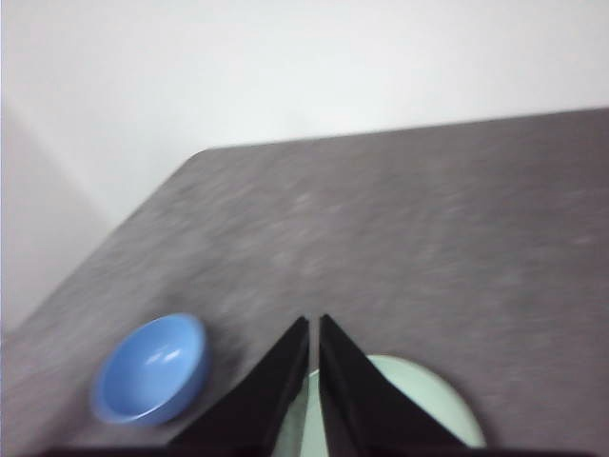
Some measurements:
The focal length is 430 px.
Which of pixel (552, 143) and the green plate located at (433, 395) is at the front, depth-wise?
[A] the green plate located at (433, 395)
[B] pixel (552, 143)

[A] the green plate located at (433, 395)

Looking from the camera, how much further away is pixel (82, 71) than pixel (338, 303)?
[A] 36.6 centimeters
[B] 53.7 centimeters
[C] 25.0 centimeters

[B] 53.7 centimeters

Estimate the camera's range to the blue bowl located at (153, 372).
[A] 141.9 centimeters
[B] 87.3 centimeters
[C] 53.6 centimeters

[C] 53.6 centimeters

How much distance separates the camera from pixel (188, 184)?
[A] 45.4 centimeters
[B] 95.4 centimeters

[B] 95.4 centimeters

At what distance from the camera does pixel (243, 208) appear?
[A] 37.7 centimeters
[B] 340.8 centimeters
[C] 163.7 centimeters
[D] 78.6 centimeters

[D] 78.6 centimeters

